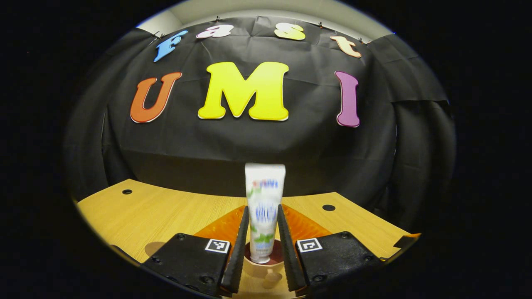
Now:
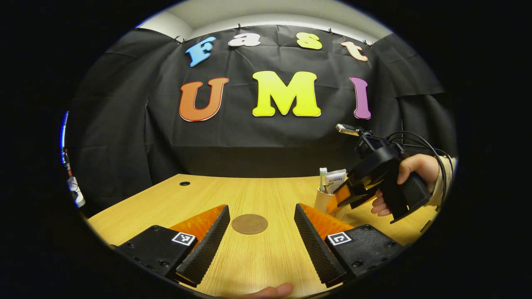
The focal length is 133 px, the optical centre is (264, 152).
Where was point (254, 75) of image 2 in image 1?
[209, 68]
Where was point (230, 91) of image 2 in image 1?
[180, 88]
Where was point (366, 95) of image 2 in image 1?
[356, 96]
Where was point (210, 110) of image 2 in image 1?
[156, 110]
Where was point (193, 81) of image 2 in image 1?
[150, 77]
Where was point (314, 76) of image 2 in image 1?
[285, 68]
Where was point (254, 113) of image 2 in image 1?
[200, 115]
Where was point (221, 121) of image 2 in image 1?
[164, 124]
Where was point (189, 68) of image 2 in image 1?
[151, 64]
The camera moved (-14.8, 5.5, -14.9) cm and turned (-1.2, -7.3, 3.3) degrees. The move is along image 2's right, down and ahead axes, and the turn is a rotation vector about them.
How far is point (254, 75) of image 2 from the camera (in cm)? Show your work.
In image 1: (209, 68)
Lens distortion: too large to triangulate
Estimated depth ≈ 58.7 cm
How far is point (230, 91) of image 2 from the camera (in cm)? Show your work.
In image 1: (180, 88)
Lens distortion: too large to triangulate
Estimated depth ≈ 60.3 cm
